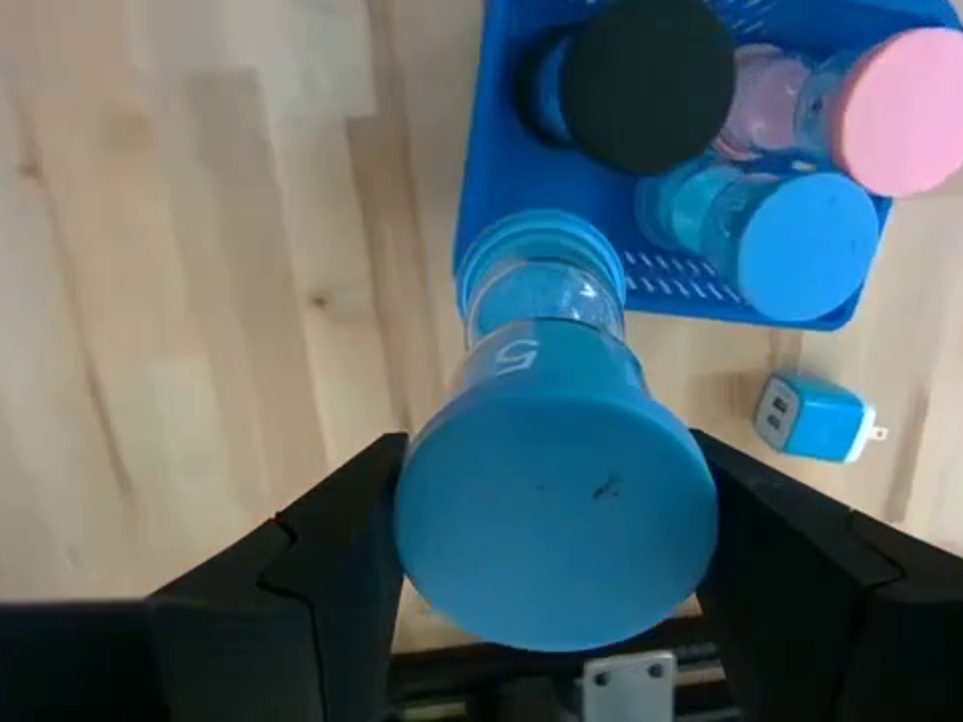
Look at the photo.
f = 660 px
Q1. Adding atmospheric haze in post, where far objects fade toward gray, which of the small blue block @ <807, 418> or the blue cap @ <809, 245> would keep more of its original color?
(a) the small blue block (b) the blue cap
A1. (b) the blue cap

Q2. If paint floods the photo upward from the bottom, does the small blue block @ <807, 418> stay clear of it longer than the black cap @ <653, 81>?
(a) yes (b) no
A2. (b) no

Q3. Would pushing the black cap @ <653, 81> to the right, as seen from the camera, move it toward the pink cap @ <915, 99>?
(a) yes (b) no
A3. (a) yes

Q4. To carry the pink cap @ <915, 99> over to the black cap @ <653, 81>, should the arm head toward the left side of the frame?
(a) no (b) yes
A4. (b) yes

